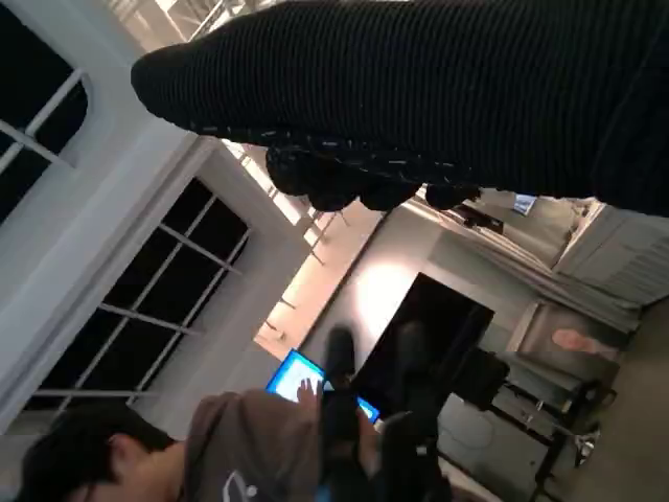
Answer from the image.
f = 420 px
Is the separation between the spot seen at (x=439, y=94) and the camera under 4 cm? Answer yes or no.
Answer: no
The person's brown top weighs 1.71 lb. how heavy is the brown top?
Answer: 1.71 lb
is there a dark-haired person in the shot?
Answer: Yes, at the bottom left
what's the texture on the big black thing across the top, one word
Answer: Ribbed
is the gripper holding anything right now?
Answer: Nothing that I can see
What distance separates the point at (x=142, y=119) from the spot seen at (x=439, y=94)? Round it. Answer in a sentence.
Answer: The straight-line distance between the point at (x=142, y=119) and the spot seen at (x=439, y=94) is 110 cm.
